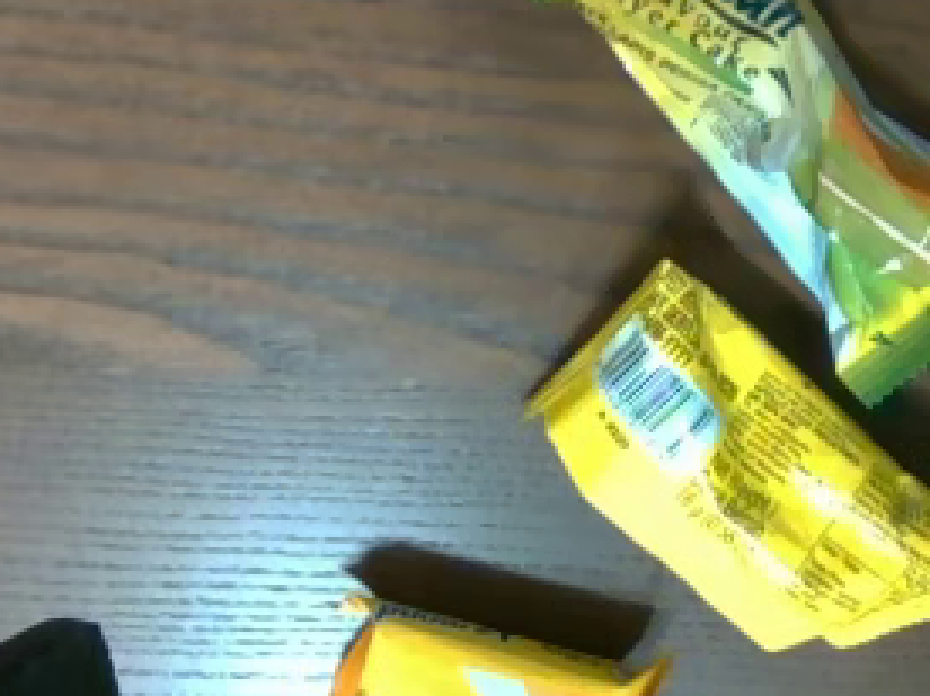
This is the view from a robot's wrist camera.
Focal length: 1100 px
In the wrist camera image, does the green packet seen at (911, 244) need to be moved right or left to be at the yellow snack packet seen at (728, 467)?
left
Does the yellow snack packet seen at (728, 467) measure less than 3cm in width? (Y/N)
N
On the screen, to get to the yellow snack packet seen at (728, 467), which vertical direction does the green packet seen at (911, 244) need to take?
down
